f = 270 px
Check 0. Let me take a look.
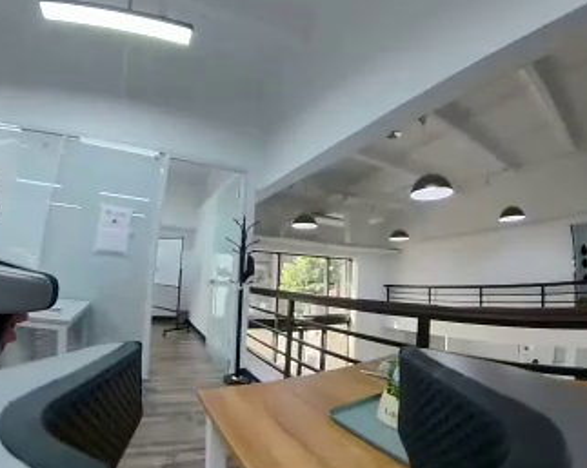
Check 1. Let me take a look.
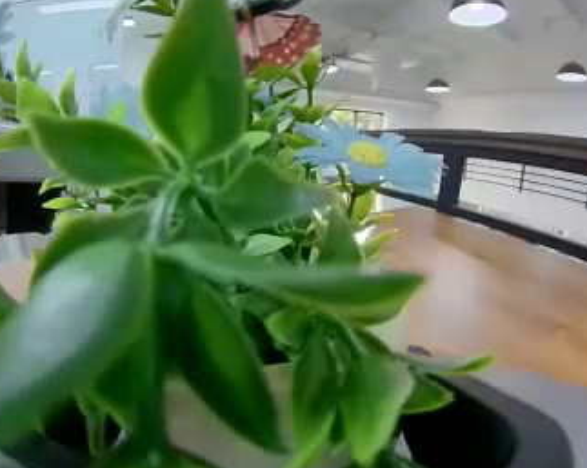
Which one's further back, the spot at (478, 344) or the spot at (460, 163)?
The spot at (460, 163).
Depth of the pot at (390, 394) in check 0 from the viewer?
Roughly 0.61 metres.
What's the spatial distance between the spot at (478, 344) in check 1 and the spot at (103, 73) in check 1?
Roughly 2.81 metres.
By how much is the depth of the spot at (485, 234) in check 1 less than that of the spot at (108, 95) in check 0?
1.88 metres.
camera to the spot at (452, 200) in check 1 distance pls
Roughly 0.77 metres.
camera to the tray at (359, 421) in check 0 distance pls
Roughly 0.61 metres.
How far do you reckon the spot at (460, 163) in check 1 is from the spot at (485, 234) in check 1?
Roughly 0.31 metres.
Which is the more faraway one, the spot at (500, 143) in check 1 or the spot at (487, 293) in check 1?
The spot at (500, 143) in check 1.
